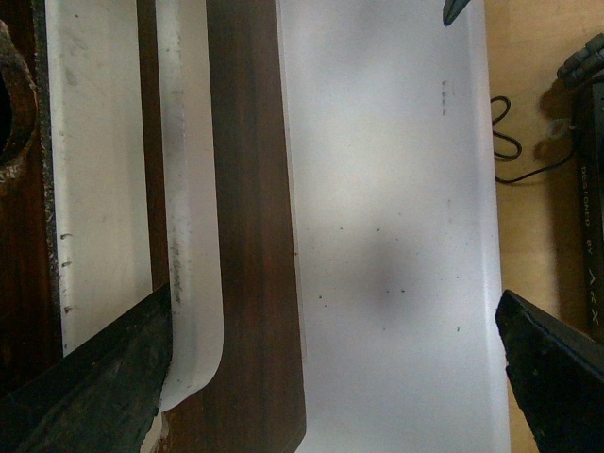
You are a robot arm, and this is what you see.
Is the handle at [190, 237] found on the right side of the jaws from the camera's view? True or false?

False.

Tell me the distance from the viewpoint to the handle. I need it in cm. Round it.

Approx. 9 centimetres.

